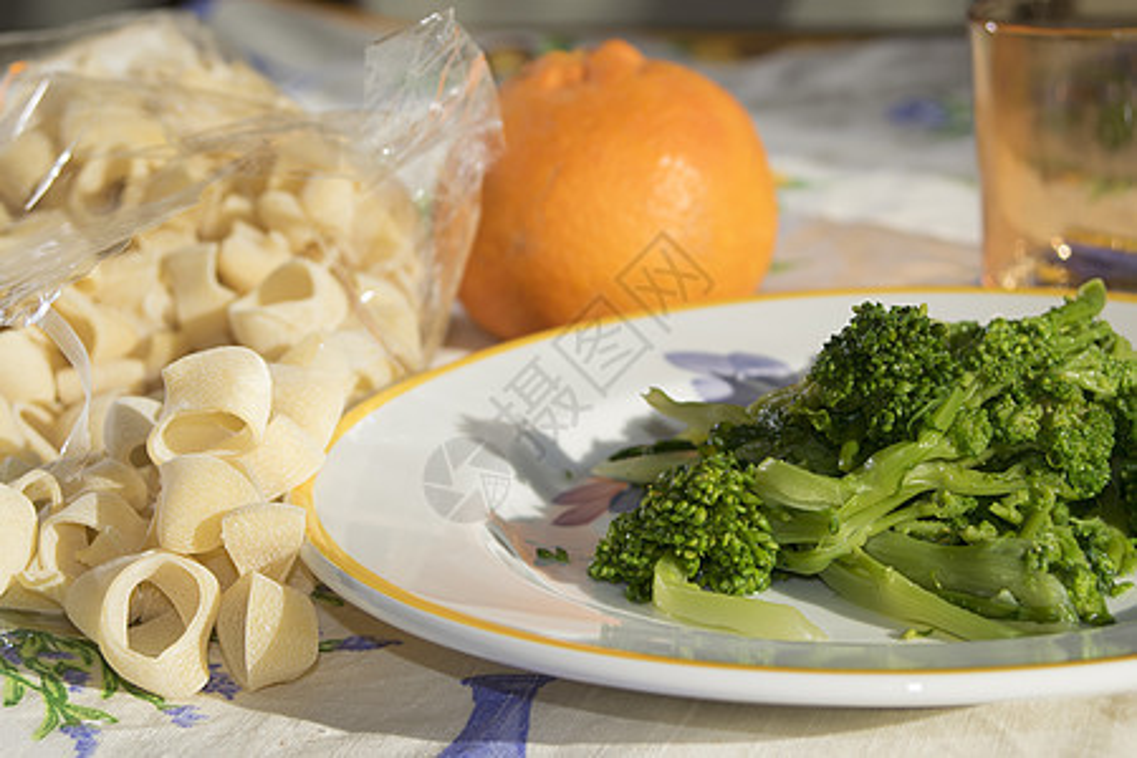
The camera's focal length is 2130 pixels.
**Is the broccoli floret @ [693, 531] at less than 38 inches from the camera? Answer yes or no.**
Yes.

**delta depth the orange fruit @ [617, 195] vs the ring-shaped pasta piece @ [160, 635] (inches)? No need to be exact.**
6

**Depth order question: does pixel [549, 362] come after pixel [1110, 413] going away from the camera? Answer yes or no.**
Yes.

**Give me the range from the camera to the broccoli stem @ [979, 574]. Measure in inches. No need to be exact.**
16

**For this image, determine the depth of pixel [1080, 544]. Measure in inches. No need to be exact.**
17

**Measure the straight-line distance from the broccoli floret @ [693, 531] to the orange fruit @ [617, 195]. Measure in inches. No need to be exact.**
7

